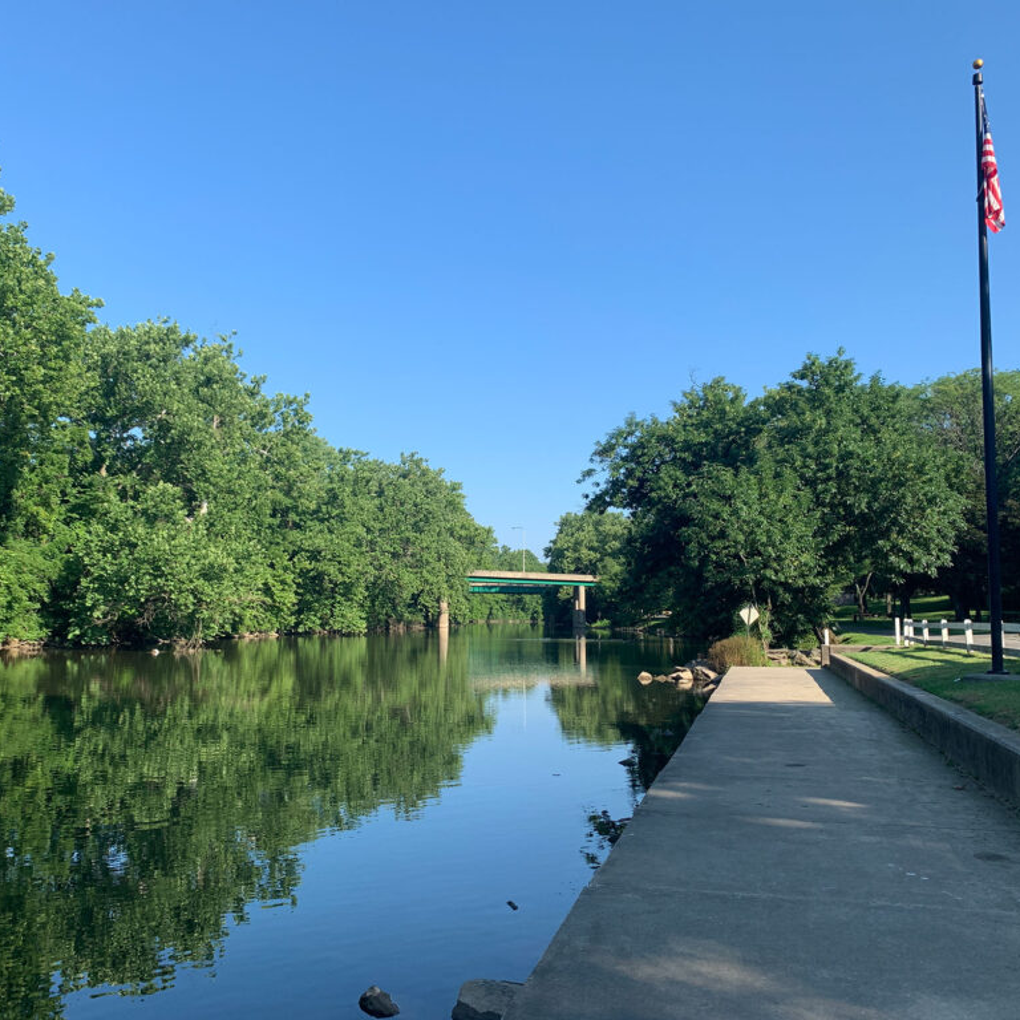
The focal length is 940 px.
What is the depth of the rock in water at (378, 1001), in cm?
745.7
